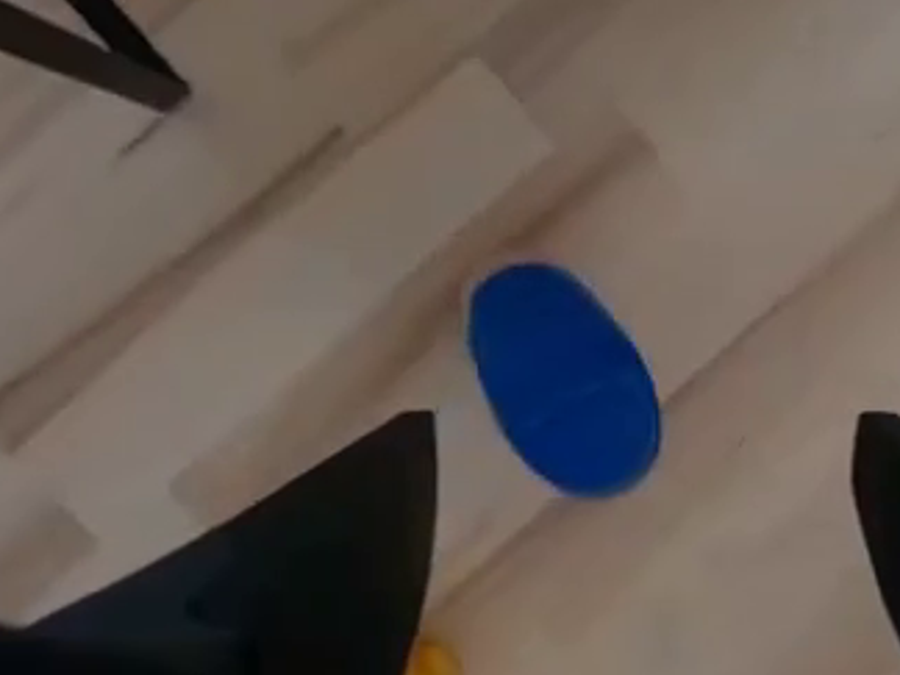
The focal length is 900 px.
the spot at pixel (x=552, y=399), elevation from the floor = 9.1 cm
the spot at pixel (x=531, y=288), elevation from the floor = 7.5 cm
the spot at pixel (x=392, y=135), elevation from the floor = 0.0 cm
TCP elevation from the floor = 20.6 cm
